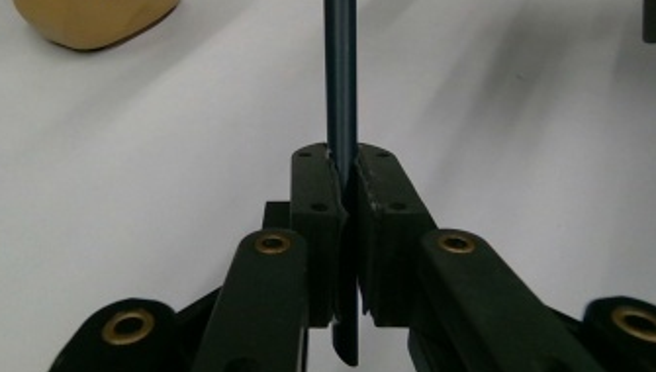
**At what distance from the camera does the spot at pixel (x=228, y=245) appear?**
About 15.7 cm from the camera.

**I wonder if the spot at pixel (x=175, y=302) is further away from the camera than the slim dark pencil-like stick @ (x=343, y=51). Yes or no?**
Yes

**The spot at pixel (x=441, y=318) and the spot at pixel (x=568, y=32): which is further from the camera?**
My answer is the spot at pixel (x=568, y=32).

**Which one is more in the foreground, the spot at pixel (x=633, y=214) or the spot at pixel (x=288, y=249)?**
the spot at pixel (x=288, y=249)

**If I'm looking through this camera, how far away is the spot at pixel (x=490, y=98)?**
Maybe 21.5 cm.

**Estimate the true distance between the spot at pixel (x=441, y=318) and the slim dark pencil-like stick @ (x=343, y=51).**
Roughly 5.6 cm.

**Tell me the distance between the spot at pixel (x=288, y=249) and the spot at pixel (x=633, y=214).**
~17.2 cm

